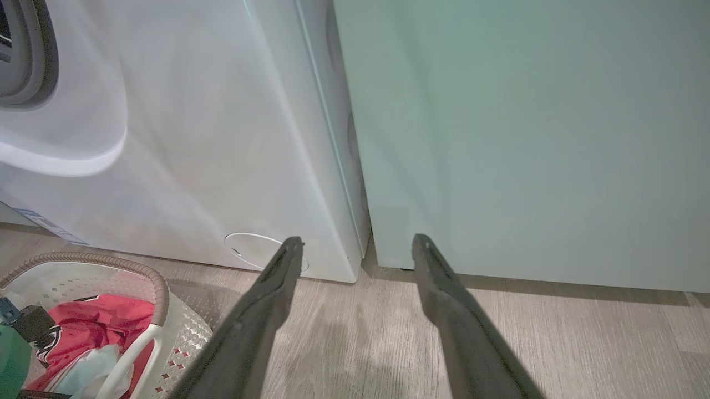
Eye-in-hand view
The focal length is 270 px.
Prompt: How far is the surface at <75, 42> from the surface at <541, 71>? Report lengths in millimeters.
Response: Around 288 mm

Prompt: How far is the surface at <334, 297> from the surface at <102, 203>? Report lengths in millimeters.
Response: Around 324 mm

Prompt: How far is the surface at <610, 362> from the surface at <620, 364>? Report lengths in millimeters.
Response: Around 10 mm

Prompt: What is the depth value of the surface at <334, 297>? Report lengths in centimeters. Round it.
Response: Around 40 cm

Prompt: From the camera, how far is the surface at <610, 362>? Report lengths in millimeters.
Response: Around 299 mm

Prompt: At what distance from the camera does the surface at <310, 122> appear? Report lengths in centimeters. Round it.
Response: Around 18 cm

